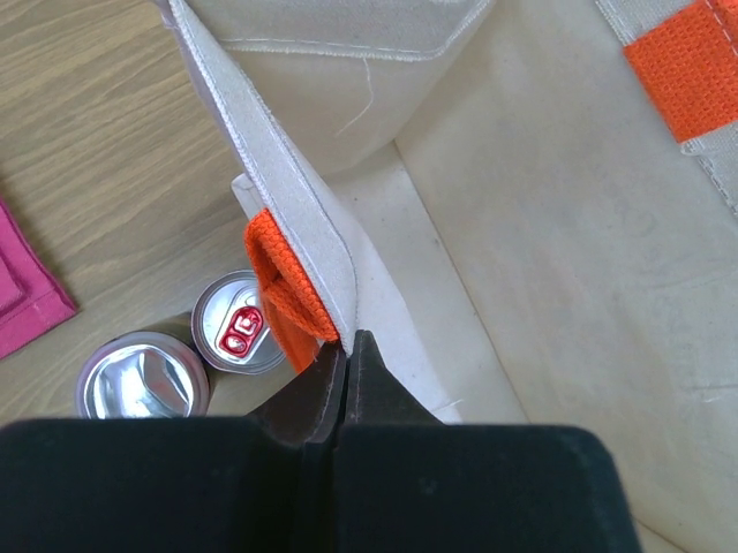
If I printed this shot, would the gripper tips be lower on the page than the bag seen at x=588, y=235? Yes.
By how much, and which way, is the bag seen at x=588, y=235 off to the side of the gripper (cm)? I need to move sideways to line up with the bag seen at x=588, y=235, and the move is 12.0 centimeters to the right.
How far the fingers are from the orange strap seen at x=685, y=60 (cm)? Measured from the fingertips, the orange strap seen at x=685, y=60 is 14.3 centimeters away.
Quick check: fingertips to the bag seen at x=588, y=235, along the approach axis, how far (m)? Along the tool axis, the bag seen at x=588, y=235 sits beyond the tool tip by 0.088 meters.
